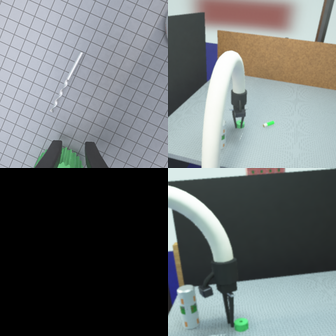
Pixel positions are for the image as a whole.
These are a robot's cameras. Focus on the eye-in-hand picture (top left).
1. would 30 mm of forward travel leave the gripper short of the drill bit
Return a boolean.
False
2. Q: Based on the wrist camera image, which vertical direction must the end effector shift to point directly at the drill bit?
up
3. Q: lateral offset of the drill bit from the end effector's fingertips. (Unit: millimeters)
left 5
